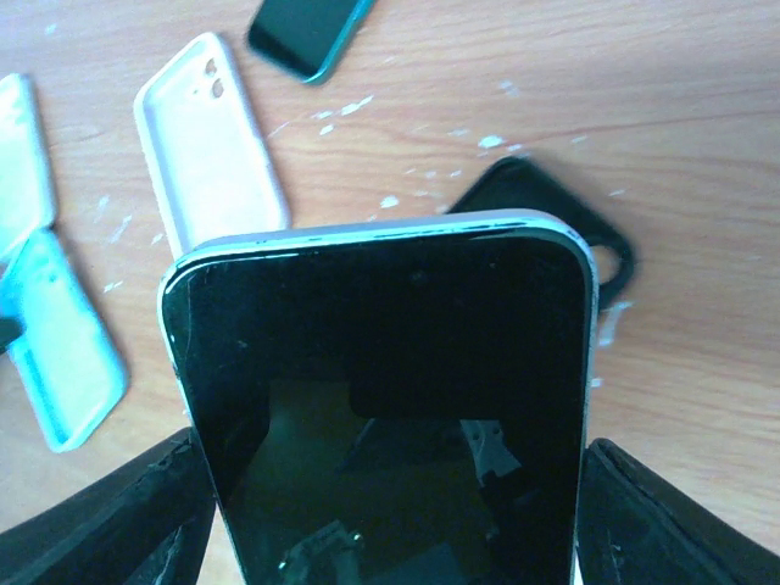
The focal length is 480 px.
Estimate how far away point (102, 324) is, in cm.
32.2
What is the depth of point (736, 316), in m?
0.171
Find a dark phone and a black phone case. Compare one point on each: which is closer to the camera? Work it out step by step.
Dark phone: pixel (334, 365), depth ≈ 8.4 cm
Black phone case: pixel (516, 183), depth ≈ 20.3 cm
Comparison: 8.4 < 20.3
Answer: dark phone
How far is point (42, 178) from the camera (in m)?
0.367
